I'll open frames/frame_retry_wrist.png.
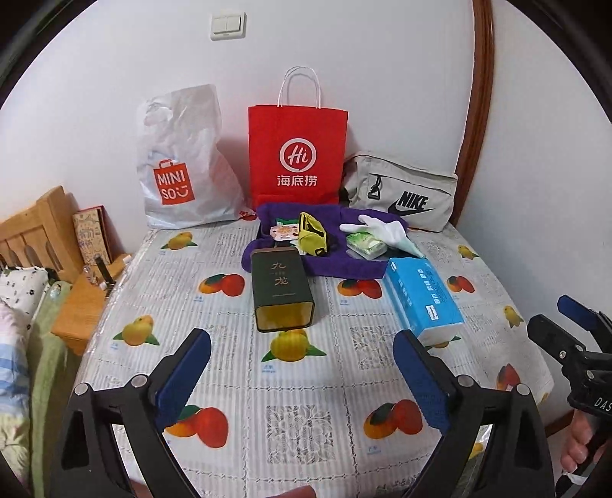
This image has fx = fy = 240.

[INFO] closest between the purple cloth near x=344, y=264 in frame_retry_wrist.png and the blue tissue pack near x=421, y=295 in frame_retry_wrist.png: blue tissue pack
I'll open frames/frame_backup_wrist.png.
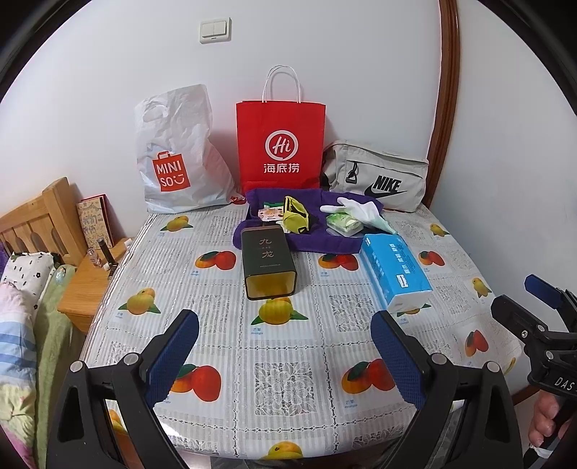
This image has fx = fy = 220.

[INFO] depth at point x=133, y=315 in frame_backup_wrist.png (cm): 31
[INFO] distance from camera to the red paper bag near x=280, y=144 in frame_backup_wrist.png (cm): 53
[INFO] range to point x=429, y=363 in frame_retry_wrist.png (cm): 8
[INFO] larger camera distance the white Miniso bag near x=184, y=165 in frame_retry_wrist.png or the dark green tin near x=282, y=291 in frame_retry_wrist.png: white Miniso bag
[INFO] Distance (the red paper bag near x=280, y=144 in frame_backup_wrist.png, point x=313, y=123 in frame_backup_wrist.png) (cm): 10
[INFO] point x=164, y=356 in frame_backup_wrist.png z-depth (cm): 7
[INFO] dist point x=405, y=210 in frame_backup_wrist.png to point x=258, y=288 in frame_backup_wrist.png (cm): 55
